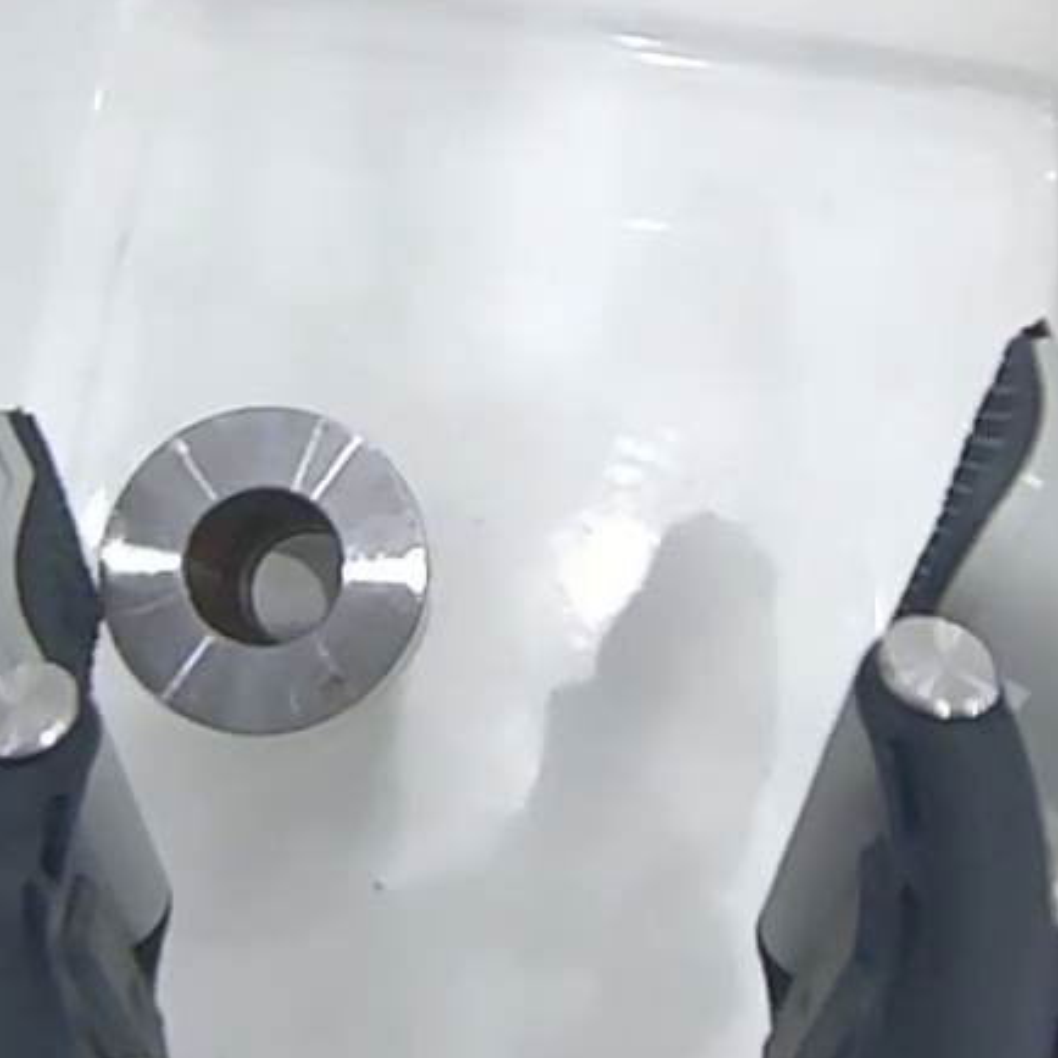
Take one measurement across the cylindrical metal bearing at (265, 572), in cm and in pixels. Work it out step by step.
Real size: about 3.8 cm
Opposite edges: (248, 407), (282, 732)
Size in the image = sqrt((282 - 248)^2 + (732 - 407)^2) = 327 px
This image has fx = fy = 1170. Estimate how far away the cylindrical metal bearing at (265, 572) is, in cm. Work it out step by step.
Depth = focal length * real size / size in the image = 1170 * 3.8 / 327 = 13.6 cm
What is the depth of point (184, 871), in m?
0.17
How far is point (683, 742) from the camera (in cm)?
18.3
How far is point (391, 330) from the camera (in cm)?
19.5
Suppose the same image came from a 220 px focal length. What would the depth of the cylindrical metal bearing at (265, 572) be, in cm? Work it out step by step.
Depth = focal length * real size / size in the image = 220 * 3.8 / 327 = 2.6 cm
